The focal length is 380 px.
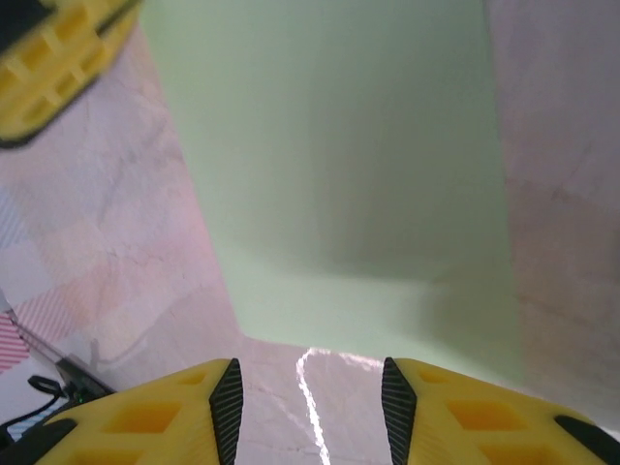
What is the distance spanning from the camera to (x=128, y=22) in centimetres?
11.6

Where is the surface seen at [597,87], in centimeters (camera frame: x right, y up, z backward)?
(4.6, 2.3, -6.0)

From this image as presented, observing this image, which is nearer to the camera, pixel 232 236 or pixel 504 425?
pixel 504 425

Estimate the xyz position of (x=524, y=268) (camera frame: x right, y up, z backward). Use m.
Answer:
(0.045, -0.007, -0.078)

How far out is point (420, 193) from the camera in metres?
0.085

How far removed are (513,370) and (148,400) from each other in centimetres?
8.1

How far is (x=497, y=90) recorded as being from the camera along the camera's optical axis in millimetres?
68

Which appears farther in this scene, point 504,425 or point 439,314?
point 439,314

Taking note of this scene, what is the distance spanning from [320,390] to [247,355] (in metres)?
0.039

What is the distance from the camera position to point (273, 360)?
0.506 feet

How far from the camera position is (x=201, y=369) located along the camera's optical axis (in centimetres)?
8.2

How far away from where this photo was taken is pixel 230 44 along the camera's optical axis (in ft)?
0.331

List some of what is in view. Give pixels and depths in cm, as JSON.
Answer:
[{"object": "paper", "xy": [329, 165], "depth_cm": 9.7}]

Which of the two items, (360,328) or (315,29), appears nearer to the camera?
(315,29)

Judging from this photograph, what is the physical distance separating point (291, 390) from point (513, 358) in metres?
0.093

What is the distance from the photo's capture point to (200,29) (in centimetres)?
10.5

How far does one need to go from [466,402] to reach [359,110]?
0.063m

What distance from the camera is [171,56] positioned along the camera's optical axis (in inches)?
4.60
